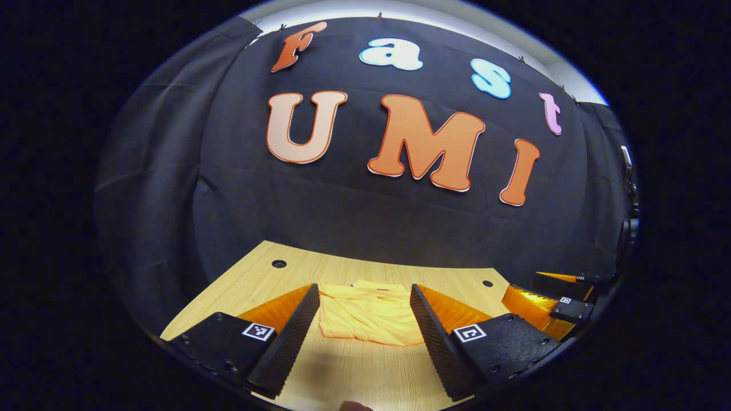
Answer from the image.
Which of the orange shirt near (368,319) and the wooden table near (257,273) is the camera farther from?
wooden table
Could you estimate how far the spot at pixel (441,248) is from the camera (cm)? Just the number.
69.3
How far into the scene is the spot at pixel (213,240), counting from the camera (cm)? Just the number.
59.8
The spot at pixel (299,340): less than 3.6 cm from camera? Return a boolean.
False
